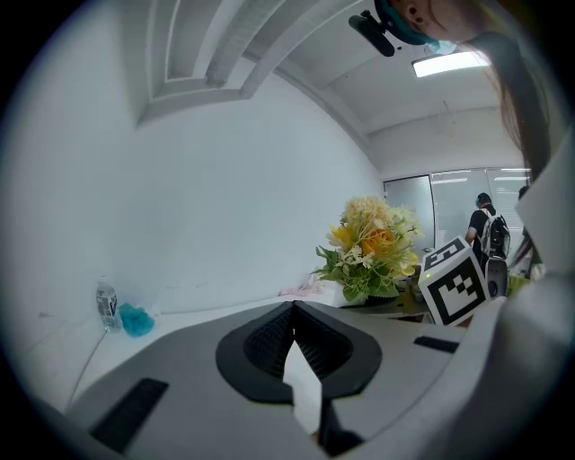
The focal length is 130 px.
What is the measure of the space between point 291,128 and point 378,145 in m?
2.58

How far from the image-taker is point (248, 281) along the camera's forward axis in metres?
0.66

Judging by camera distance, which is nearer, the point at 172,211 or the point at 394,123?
the point at 172,211

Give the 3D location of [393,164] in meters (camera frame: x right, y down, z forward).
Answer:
(2.049, -1.296, 2.103)

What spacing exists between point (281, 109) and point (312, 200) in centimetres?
73.3

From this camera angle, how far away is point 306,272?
0.91m

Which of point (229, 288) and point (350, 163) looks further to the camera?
point (350, 163)

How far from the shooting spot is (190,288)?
19.01 inches

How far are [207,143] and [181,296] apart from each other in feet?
2.33

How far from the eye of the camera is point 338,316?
0.08 metres

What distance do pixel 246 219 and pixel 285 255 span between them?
31.3 centimetres

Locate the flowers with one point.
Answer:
[370,247]

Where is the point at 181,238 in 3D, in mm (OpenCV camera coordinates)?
(-441, 31, 475)

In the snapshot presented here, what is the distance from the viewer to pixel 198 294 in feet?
1.65

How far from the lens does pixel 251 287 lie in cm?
66.3

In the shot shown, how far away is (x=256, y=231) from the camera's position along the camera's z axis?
2.258 feet

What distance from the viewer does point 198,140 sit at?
496 mm

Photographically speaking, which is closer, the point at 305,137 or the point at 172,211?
the point at 172,211
